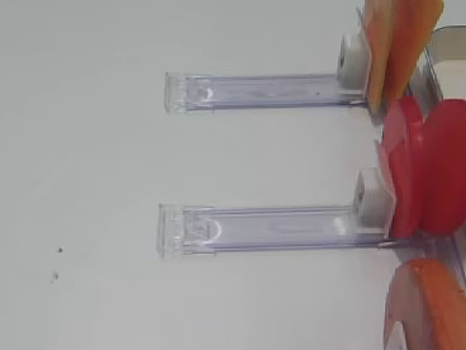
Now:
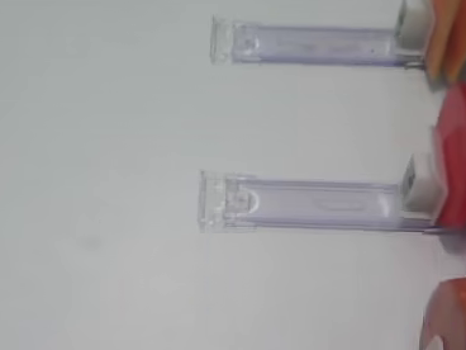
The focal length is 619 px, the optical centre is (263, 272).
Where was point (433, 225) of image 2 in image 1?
[387, 238]
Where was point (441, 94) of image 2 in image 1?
[383, 124]
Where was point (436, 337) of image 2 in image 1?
[396, 323]
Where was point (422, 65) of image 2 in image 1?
[364, 102]
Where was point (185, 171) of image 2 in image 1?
[144, 206]
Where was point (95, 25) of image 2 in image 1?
[54, 86]
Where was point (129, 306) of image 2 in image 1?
[90, 332]
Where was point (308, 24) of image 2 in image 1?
[255, 75]
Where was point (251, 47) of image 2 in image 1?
[204, 96]
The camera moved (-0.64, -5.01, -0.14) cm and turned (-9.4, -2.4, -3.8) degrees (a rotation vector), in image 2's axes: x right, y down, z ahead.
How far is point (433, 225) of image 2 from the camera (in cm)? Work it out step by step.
Same point in image 1: (387, 238)
Lens distortion: small
With the camera's turn undone = (387, 238) rotated by (9.4, 2.4, 3.8) degrees = (423, 143)
Disparity in y = 143 - 225 = -82 px
Pixels from centre = 143 - 272 = -129 px
Depth = (focal length × move down - pixels from centre × move ahead) / disparity = (619 × (-5.01) - (-129) × (-0.14)) / (-82) = (-3101.19 - 18.06) / (-82) = -3119.25 / (-82) = 38.0 cm
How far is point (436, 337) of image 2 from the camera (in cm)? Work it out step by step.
Same point in image 1: (396, 323)
Lens distortion: small
With the camera's turn undone = (396, 323) rotated by (9.4, 2.4, 3.8) degrees = (423, 231)
Disparity in y = 231 - 337 = -106 px
Pixels from centre = 231 - 272 = -41 px
Depth = (focal length × move down - pixels from centre × move ahead) / disparity = (619 × (-5.01) - (-41) × (-0.14)) / (-106) = (-3101.19 - 5.74) / (-106) = -3106.93 / (-106) = 29.3 cm
